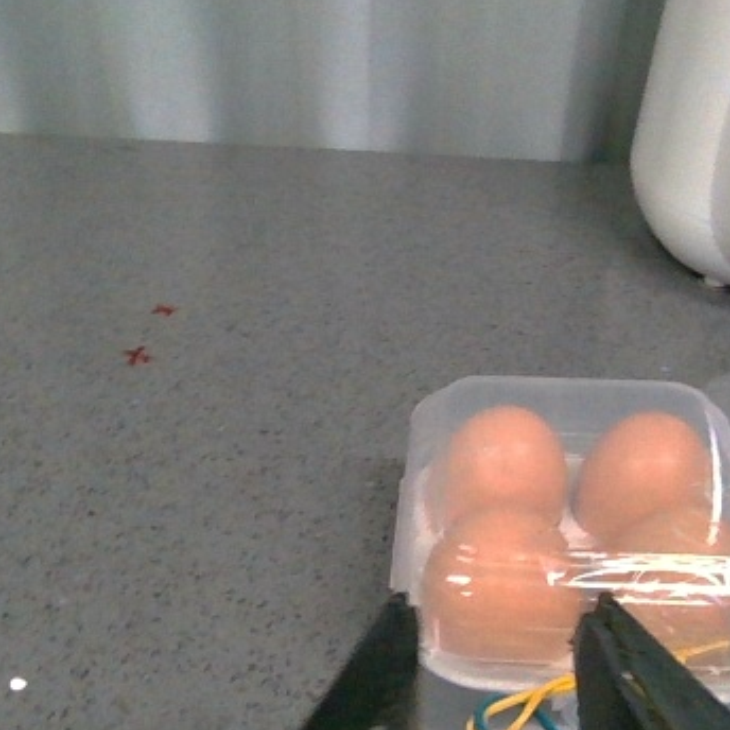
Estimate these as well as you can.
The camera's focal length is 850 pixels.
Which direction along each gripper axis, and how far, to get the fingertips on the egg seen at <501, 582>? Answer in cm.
Move the gripper 1.2 cm right, 6.3 cm down and 8.5 cm forward.
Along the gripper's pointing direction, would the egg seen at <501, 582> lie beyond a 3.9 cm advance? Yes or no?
Yes
